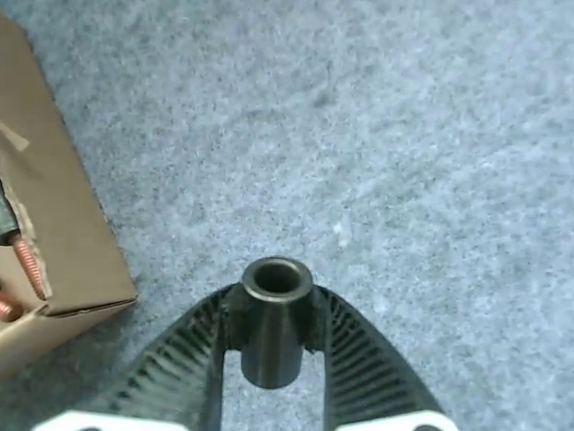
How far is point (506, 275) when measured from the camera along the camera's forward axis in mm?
147

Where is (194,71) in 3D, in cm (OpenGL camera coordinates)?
(-4.0, 6.3, -18.7)

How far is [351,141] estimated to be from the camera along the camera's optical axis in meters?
0.166

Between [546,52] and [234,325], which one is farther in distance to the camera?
[546,52]

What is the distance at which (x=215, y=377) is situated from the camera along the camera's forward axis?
88mm

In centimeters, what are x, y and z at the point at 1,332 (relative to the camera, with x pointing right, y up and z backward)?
(-9.1, -3.7, -13.7)

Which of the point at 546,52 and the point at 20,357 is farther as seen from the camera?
the point at 20,357

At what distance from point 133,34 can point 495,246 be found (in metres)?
0.180

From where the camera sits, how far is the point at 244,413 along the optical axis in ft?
0.550

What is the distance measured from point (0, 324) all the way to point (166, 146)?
0.115 metres

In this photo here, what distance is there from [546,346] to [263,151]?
0.414ft

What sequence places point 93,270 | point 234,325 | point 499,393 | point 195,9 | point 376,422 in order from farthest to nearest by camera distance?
point 195,9 → point 93,270 → point 499,393 → point 234,325 → point 376,422

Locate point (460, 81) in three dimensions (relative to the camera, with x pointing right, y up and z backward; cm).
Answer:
(6.5, 5.0, -15.7)

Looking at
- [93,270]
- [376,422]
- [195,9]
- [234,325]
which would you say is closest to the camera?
[376,422]

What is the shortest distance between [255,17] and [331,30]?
3.4cm

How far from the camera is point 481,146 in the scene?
0.153 metres

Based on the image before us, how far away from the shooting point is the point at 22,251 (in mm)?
188

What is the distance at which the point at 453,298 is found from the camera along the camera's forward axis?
0.151 meters

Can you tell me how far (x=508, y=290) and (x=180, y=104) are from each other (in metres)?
0.151

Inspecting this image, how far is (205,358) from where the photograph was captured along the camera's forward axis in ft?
0.299

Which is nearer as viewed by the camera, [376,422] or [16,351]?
[376,422]

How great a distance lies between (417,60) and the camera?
0.532 feet

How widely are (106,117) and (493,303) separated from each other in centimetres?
18.1
